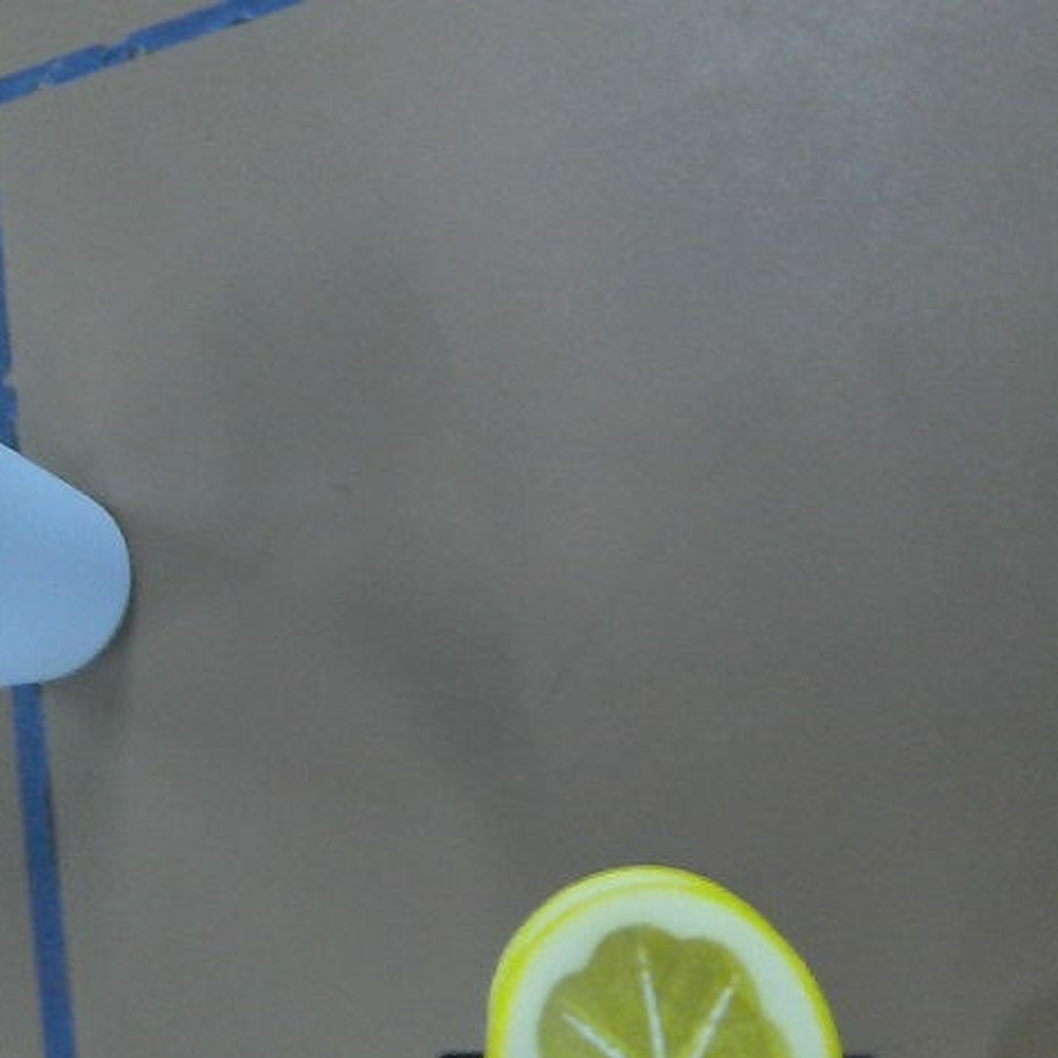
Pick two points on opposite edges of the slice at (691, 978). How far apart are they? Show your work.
Real span: about 4.0 cm
Edges: (496, 978), (811, 978)
Span in pixels = 811 - 496 = 315 px
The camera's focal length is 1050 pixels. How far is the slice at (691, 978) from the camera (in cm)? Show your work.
Distance from the camera = focal length * real span / span in pixels = 1050 * 4.0 / 315 = 13.3 cm
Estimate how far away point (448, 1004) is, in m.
0.271
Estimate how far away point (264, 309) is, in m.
0.316
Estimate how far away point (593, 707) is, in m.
0.277
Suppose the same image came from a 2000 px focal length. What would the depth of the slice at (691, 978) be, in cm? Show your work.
Distance from the camera = focal length * real span / span in pixels = 2000 * 4.0 / 315 = 25.4 cm
